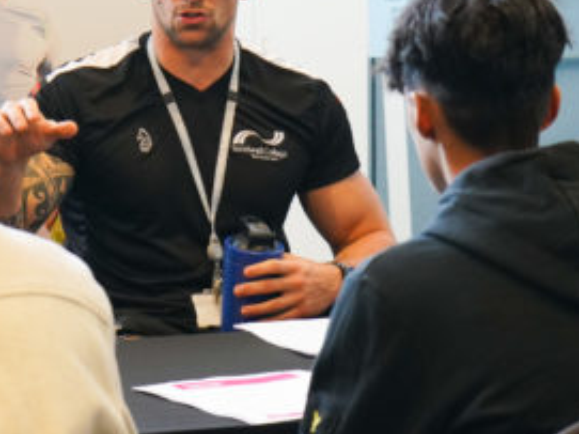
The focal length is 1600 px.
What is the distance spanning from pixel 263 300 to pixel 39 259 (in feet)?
3.61

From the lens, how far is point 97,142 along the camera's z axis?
3.02 m

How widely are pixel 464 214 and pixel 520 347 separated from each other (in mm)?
158

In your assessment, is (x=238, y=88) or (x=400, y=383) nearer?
(x=400, y=383)

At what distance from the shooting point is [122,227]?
3007mm

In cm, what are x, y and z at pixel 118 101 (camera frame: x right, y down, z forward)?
(-33, -22, 305)

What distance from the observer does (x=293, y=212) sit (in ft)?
18.6

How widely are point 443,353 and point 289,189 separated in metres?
1.51

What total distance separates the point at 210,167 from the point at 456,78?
4.19 ft

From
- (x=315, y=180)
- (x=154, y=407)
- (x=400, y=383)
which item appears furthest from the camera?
(x=315, y=180)

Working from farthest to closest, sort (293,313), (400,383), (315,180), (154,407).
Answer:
(315,180), (293,313), (154,407), (400,383)

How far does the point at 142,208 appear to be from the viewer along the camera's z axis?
2.99 meters

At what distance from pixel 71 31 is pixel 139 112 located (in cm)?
68

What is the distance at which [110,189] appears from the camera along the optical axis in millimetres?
3017

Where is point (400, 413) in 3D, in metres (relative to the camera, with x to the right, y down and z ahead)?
(0.11, 0.20, 1.64)

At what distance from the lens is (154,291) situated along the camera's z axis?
117 inches

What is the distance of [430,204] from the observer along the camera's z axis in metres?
6.59

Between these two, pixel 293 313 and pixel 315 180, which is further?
pixel 315 180

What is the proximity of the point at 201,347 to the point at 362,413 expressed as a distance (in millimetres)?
864

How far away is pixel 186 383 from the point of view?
2.21m

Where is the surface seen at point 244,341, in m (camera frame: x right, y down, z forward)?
(-0.07, 0.20, 2.54)

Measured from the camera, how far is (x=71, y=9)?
11.9 ft

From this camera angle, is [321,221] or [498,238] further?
[321,221]
